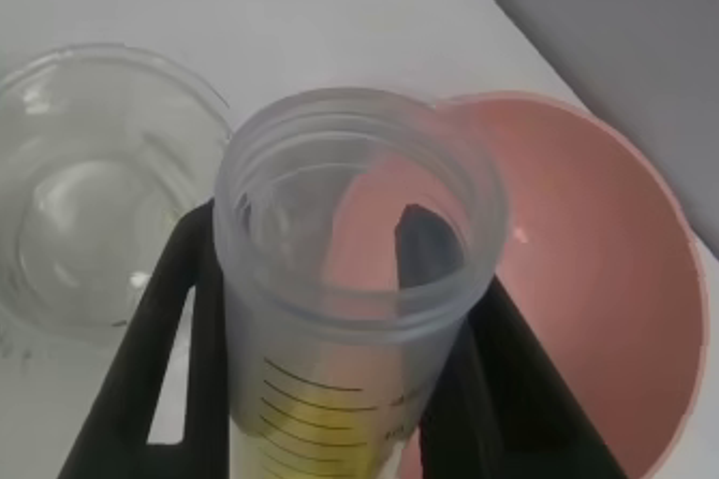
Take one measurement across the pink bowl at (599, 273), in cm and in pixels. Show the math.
True size ≈ 13.0 cm
Edge pixels: (495, 95), (692, 402)
Size in the image = sqrt((692 - 495)^2 + (402 - 95)^2) = 365 px
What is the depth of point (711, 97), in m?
0.282
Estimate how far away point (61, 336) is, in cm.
26.6
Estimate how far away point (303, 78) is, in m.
0.301
